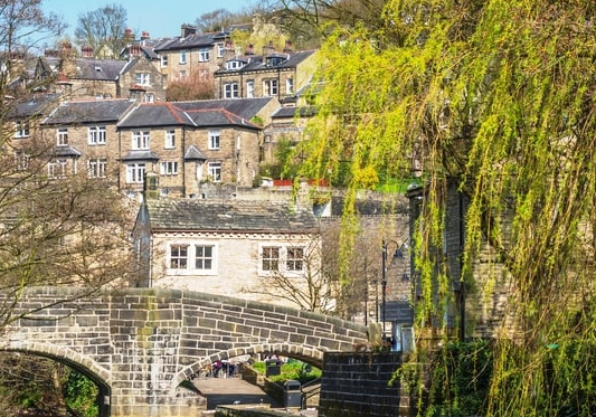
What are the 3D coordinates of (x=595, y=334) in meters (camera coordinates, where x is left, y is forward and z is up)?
(-2.35, 10.22, -1.00)

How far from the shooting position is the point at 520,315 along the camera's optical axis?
34.1 ft

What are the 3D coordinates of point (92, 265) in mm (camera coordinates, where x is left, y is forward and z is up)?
(6533, 40986, -1809)

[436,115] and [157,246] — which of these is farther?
[157,246]

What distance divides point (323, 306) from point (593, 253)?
37504 millimetres

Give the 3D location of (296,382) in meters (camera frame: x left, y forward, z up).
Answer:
(0.03, 33.82, -4.58)

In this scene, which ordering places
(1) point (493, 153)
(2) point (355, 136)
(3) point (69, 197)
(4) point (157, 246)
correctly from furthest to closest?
(4) point (157, 246) > (3) point (69, 197) > (2) point (355, 136) > (1) point (493, 153)

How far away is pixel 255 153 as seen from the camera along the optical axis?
79467mm

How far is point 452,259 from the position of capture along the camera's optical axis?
25.4 metres

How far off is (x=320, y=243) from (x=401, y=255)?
5.38 metres

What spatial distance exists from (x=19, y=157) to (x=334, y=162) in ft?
44.4

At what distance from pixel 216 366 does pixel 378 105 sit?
3829cm

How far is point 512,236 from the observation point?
34.6ft

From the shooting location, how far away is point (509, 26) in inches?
402

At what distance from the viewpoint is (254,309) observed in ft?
107

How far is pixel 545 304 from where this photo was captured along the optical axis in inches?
391

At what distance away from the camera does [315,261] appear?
47.1 m

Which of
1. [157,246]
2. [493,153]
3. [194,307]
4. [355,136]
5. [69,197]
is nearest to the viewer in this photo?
[493,153]

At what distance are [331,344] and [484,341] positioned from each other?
15.2 meters

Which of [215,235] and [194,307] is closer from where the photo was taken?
[194,307]

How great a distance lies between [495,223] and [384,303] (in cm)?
1894

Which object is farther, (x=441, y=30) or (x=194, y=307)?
(x=194, y=307)

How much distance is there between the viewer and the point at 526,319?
34.0ft
